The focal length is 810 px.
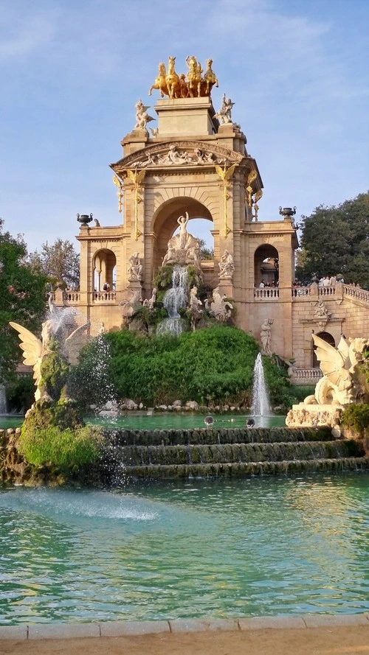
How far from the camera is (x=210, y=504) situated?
44.4 ft

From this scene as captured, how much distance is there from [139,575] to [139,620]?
1.74 m

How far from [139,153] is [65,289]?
1169 centimetres

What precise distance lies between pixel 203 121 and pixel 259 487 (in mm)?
31421

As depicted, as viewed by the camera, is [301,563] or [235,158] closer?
[301,563]

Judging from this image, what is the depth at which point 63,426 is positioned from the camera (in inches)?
594

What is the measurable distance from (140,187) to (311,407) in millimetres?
23612

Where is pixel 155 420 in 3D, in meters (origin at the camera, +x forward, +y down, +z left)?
(28.28, 3.26, 1.02)

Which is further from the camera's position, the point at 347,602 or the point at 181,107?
the point at 181,107

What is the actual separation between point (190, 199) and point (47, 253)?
17782mm

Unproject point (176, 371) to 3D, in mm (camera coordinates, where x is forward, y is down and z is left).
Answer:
(34188, 1879, 360)

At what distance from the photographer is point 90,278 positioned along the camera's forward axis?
42.1m

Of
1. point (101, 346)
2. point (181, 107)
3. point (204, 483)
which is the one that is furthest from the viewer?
point (181, 107)

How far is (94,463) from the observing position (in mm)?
15164

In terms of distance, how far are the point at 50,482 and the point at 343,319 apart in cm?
2667

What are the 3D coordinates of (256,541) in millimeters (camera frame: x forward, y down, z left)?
(10672, 2845, -953)

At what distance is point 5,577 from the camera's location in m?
8.92

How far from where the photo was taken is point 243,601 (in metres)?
7.90

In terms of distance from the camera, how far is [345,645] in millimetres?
5965

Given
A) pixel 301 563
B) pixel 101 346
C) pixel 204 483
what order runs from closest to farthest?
pixel 301 563 → pixel 204 483 → pixel 101 346

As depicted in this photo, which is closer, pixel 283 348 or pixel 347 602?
pixel 347 602

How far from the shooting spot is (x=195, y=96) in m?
44.2

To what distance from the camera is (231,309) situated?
127ft
